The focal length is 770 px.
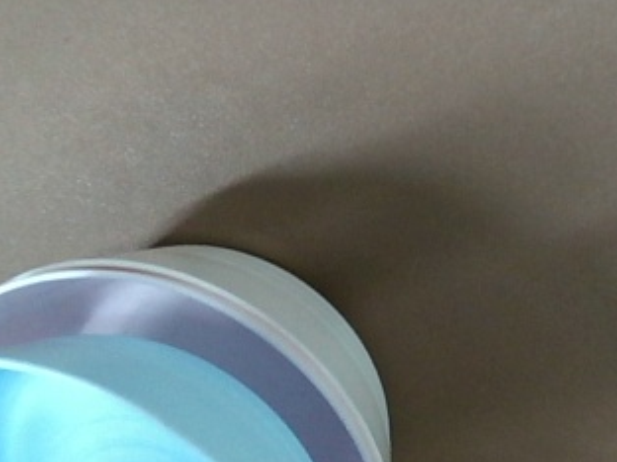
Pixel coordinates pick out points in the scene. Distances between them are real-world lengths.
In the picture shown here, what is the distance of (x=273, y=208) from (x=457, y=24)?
0.06 m

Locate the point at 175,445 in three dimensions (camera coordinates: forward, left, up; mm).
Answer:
(178, 31, -50)

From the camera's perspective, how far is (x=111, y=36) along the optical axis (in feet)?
0.66

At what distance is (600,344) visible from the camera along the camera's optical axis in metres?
0.18

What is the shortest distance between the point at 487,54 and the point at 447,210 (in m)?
0.04

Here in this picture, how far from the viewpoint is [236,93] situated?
0.20m

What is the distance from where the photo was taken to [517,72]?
0.567ft

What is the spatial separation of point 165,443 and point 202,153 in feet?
0.24

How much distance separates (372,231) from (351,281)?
14mm

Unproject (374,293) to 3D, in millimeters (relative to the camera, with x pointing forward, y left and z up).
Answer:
(196, -17, -16)

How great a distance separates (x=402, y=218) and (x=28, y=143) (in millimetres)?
103

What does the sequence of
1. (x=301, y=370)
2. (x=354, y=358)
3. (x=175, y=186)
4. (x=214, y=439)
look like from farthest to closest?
(x=175, y=186), (x=354, y=358), (x=301, y=370), (x=214, y=439)

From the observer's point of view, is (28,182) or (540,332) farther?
(28,182)

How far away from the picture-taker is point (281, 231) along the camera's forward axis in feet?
0.65

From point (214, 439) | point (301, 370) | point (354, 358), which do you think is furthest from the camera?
point (354, 358)

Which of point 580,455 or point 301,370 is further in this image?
point 580,455

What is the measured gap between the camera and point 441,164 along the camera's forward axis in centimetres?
18.4

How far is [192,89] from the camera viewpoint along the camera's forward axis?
0.20 meters

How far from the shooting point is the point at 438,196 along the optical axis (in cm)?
18.6

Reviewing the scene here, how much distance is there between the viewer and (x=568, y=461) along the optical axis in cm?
19.5

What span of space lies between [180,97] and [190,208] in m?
0.03

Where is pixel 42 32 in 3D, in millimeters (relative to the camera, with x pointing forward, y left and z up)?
(206, 66, 49)

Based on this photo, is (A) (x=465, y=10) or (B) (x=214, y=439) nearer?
(B) (x=214, y=439)
